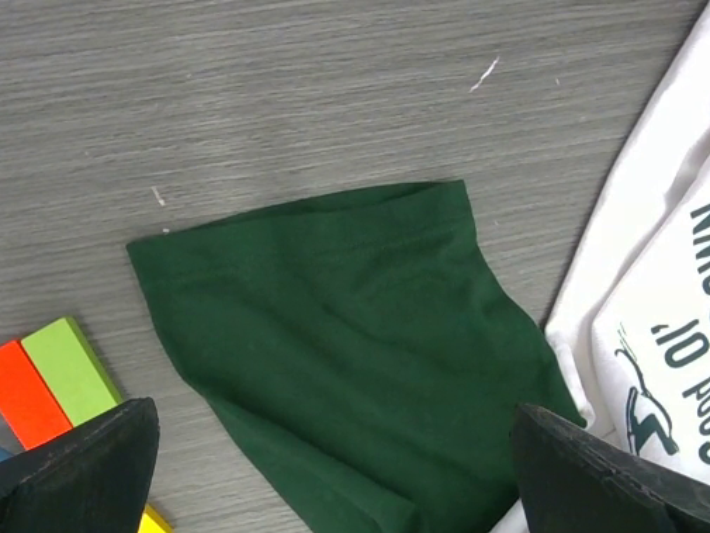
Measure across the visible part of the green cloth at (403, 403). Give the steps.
Real size ≈ 16.3 cm
Edges: (264, 476), (539, 333)
Size in the image = √((539 − 264)² + (476 − 333)²) = 310 px
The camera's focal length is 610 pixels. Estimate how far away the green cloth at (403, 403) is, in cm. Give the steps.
Depth = focal length × real size / size in the image = 610 × 16.3 / 310 = 32.1 cm
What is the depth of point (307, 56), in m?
0.316
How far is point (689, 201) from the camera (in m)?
0.331
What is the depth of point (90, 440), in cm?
11.2
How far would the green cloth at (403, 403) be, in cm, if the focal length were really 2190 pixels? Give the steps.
Depth = focal length × real size / size in the image = 2190 × 16.3 / 310 = 115.2 cm
